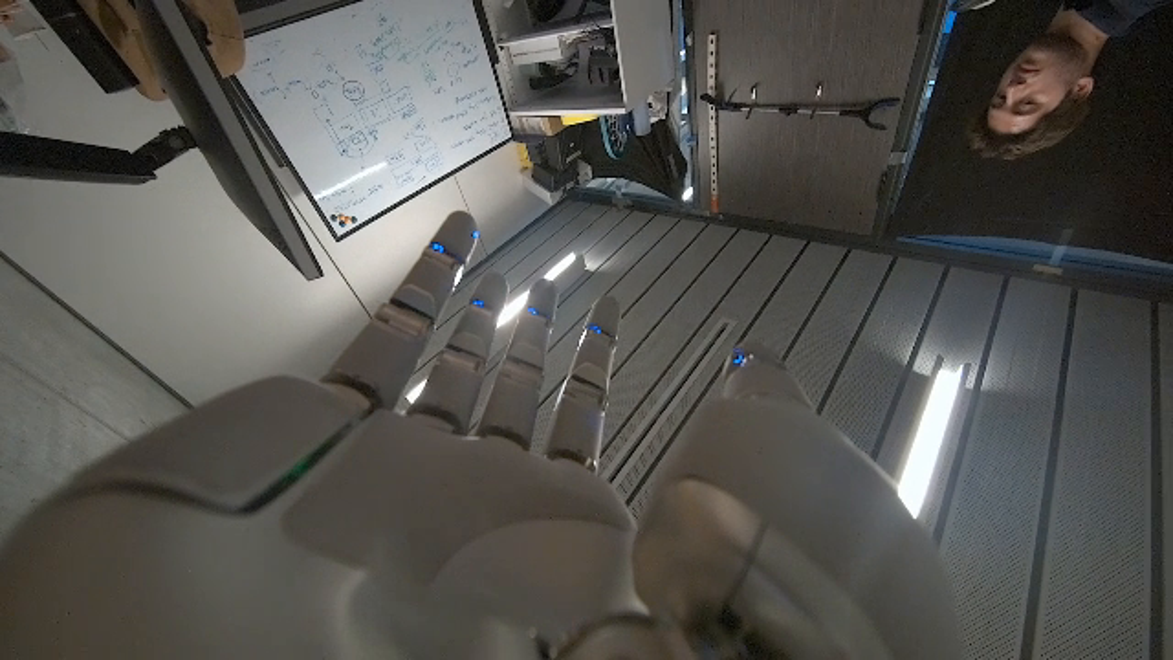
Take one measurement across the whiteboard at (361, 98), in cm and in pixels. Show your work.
True size ≈ 108.9 cm
Opposite edges: (281, 146), (478, 30)
Size in pixels = √((478 − 281)² + (146 − 30)²) = 229 px
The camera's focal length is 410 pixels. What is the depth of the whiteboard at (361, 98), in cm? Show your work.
Distance from the camera = focal length × true size / size in pixels = 410 × 108.9 / 229 = 195.0 cm
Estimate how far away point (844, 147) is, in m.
1.97
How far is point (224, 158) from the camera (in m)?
0.55
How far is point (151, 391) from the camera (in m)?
1.72
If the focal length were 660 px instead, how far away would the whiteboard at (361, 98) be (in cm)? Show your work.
Distance from the camera = focal length × true size / size in pixels = 660 × 108.9 / 229 = 313.9 cm
